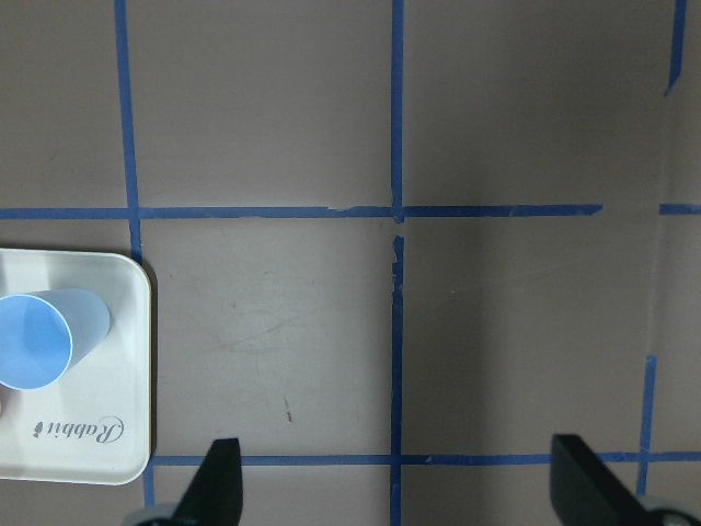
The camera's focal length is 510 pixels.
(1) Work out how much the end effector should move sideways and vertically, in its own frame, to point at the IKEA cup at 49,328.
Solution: left 28.8 centimeters, down 3.3 centimeters
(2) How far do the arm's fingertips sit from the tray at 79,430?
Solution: approximately 44.0 centimeters
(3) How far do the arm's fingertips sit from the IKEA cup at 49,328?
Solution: approximately 41.2 centimeters
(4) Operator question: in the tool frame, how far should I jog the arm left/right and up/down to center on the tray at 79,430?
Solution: left 27.9 centimeters, down 13.8 centimeters
